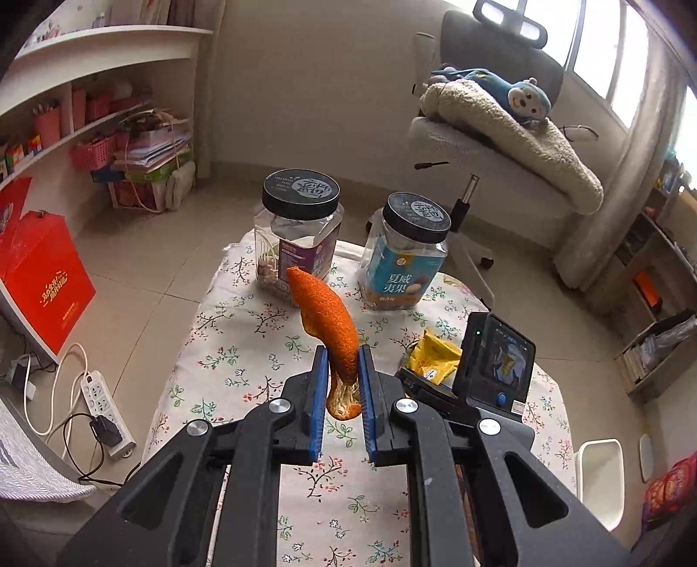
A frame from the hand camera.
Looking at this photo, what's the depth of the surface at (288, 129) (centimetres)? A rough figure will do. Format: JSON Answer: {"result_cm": 100}
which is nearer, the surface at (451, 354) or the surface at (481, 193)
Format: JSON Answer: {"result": "surface at (451, 354)"}
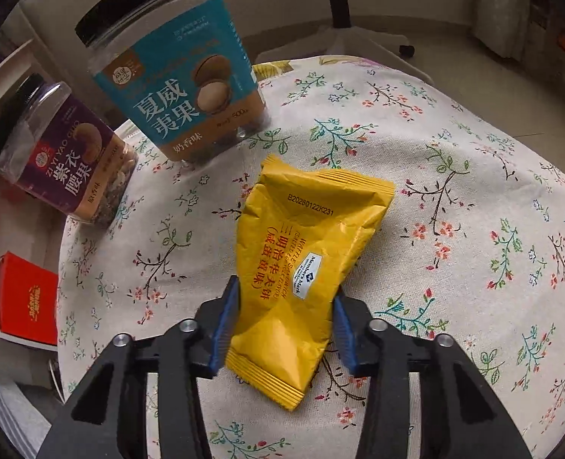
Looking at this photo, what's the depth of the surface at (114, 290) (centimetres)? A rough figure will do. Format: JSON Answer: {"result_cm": 15}
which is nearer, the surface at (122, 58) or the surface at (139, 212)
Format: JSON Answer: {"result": "surface at (122, 58)"}
